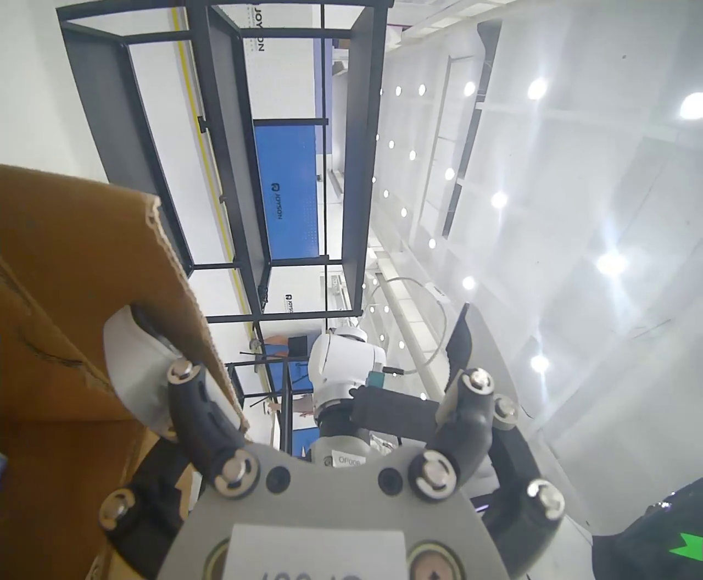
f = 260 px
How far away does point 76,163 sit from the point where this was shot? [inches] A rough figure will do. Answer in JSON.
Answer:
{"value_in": 13}
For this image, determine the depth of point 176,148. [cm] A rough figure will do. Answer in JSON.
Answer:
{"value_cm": 206}
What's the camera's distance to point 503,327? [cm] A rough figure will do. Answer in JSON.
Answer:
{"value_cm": 485}
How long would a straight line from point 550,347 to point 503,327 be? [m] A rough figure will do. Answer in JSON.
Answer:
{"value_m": 0.78}
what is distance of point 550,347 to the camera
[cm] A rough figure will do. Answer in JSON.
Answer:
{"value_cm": 432}
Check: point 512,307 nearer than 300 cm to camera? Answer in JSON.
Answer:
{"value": false}
